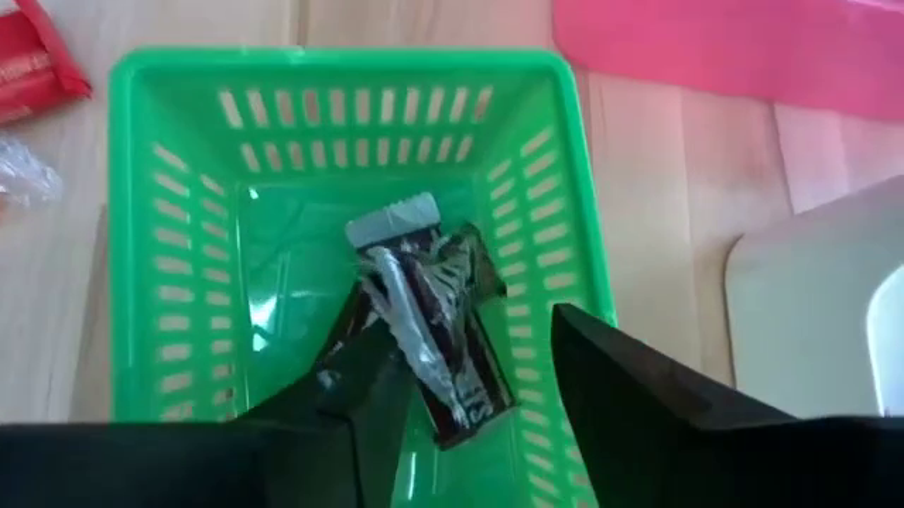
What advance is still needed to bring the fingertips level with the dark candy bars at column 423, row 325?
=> 1.1 inches.
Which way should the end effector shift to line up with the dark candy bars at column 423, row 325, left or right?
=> Left.
